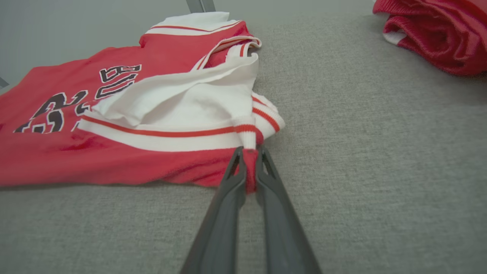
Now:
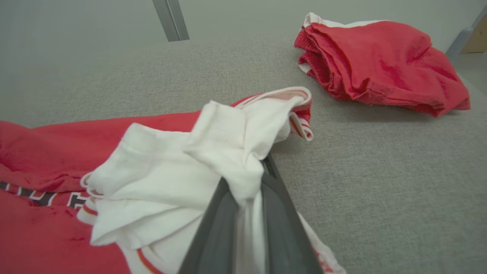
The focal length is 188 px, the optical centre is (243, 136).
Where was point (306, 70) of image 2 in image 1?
[395, 40]
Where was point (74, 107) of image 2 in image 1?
hidden
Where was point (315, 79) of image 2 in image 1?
[412, 50]
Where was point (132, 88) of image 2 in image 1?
hidden
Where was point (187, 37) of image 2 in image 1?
hidden
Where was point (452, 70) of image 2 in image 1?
out of view
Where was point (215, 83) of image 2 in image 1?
[275, 64]
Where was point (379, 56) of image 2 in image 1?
out of view
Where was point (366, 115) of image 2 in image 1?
out of view
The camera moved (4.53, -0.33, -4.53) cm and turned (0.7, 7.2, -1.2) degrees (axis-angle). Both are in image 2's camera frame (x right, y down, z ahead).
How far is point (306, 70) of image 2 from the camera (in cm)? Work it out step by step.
In image 1: (395, 40)
Lens distortion: too large to triangulate
Depth by eye ~ 23.8 cm
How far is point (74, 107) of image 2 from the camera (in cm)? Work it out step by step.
In image 1: hidden, so can't triangulate
Depth by eye ~ 23.2 cm
